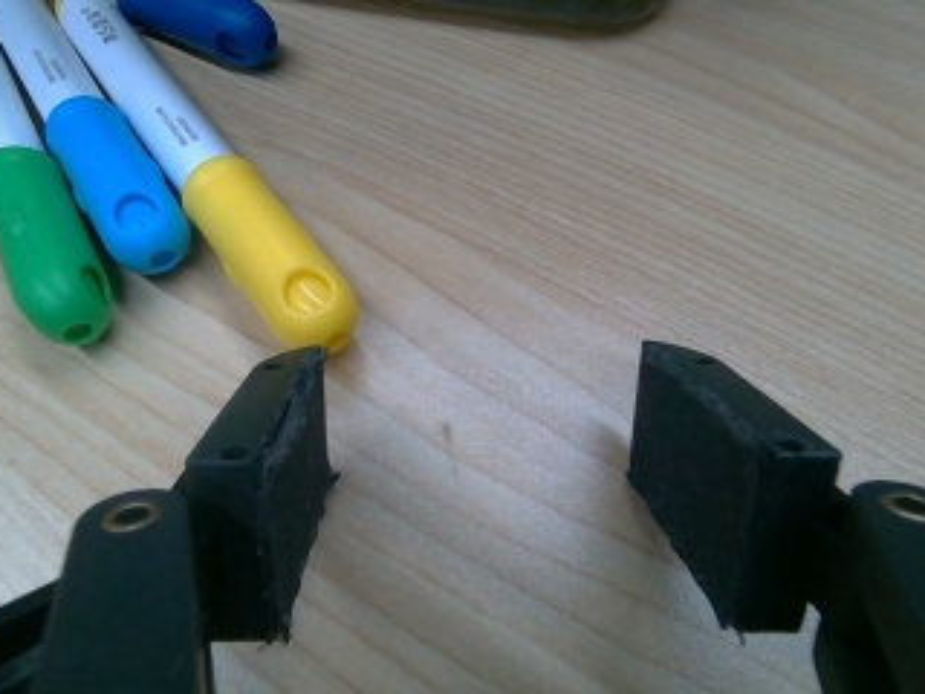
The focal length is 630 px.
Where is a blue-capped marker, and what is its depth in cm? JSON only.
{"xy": [122, 195], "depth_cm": 12.3}
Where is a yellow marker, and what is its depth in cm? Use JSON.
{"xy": [293, 281], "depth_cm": 11.3}
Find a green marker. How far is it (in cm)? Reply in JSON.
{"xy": [44, 250], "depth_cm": 11.6}
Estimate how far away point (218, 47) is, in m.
0.16
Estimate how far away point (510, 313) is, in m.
0.12
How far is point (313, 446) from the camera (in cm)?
8.6
